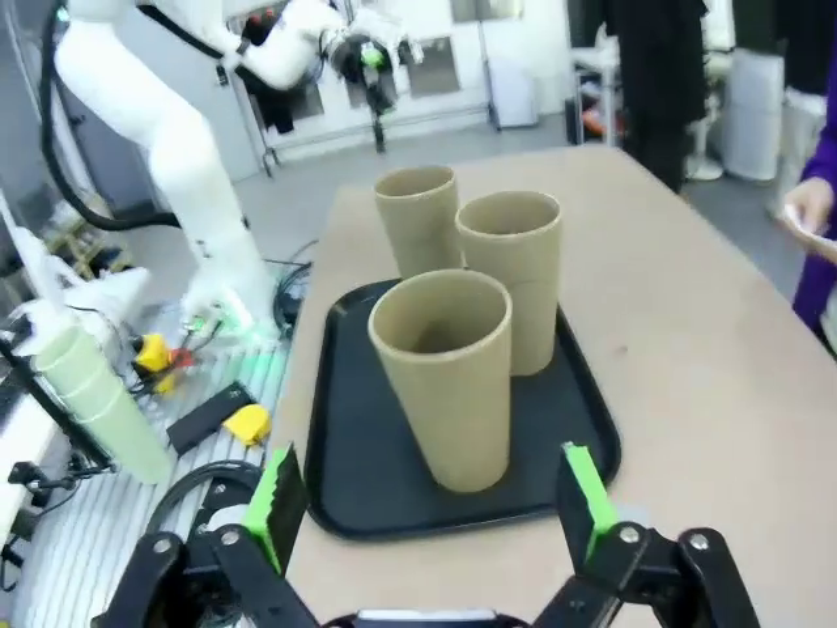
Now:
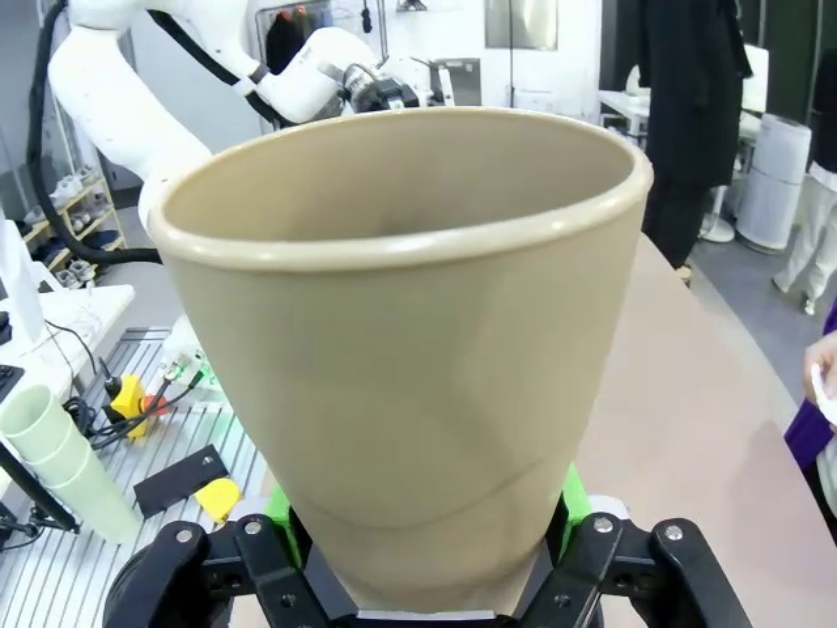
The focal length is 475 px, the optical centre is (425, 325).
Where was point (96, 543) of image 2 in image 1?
[133, 487]
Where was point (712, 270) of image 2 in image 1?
[705, 205]
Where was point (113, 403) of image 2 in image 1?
[140, 358]
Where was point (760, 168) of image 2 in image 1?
[737, 102]
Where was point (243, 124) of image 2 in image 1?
[230, 130]
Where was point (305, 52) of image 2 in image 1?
[281, 25]
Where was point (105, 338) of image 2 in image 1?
[126, 310]
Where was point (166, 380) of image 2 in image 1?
[189, 331]
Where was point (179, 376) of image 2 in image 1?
[201, 329]
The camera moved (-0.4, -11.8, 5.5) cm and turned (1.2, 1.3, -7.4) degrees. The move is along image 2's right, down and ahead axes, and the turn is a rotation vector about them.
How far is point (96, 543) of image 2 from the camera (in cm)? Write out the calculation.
Same point in image 1: (133, 487)
Lens distortion: too large to triangulate
Depth ≈ 52.1 cm
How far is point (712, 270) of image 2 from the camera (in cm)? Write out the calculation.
Same point in image 1: (705, 205)
Lens distortion: too large to triangulate
Depth ≈ 228.1 cm
